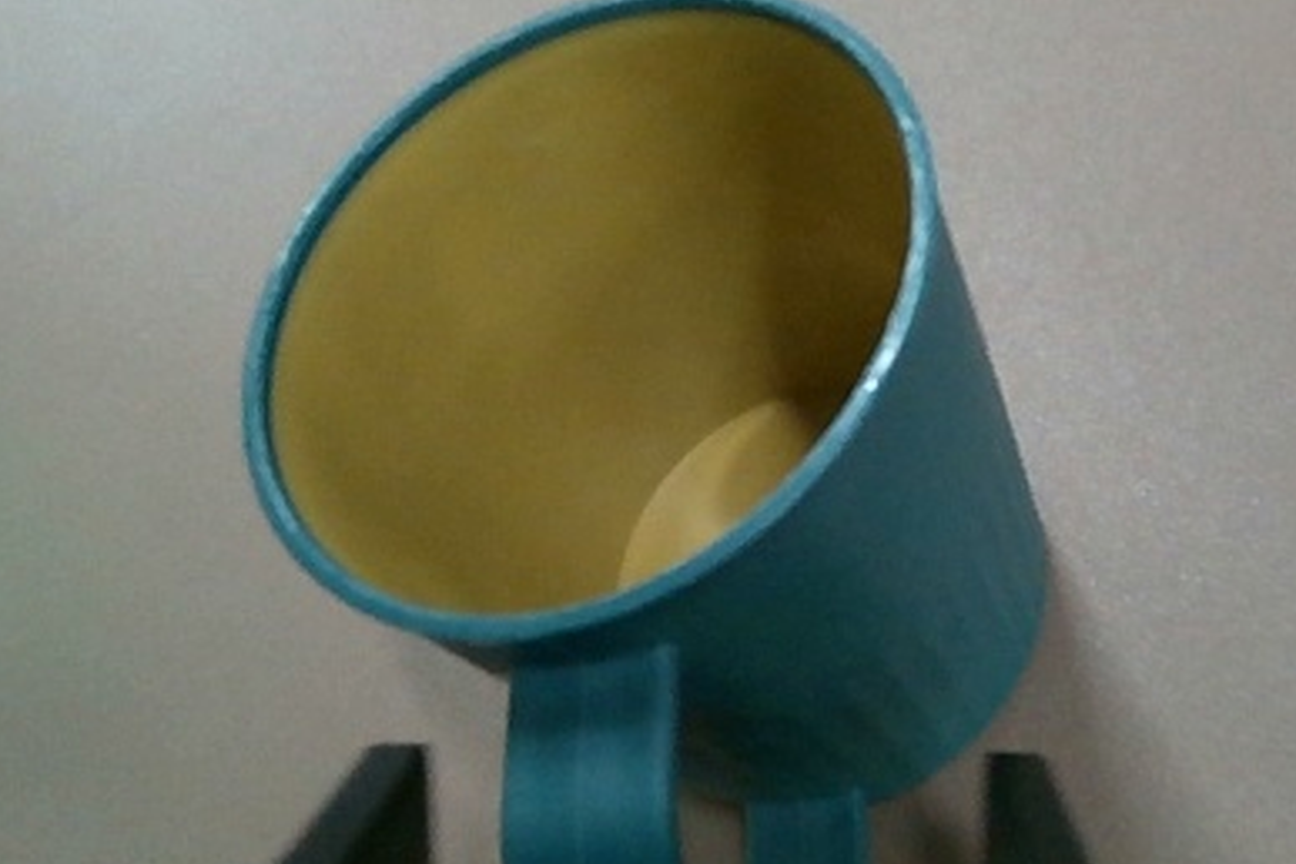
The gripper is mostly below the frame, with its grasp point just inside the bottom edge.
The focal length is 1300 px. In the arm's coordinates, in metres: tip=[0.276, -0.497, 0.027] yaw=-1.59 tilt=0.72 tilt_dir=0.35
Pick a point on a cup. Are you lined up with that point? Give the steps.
Cup: pixel (624, 410)
Where the gripper would land if lowered straight down: (705, 849)
Error right in the picture ≈ -0.020 m
Error up in the picture ≈ 0.076 m
Picture right, in the arm's axes = (cos(yaw), sin(yaw)) = (cos(-1.59), sin(-1.59)) = (-0.019, -1.000)
Picture up, in the arm's axes = (-sin(yaw), cos(yaw)) = (1.000, -0.019)
Move = error right · picture right + error up · picture up = -0.020 · (-0.019, -1.000) + 0.076 · (1.000, -0.019) = (0.076, 0.019) m
Goal = tip + move = (0.276, -0.497) + (0.076, 0.019) = (0.352, -0.478) m
Length of the move = √(0.076² + 0.019²) = 0.078 m
Lined up (within 0.02 m)? 0.078 ≥ 0.02, so no
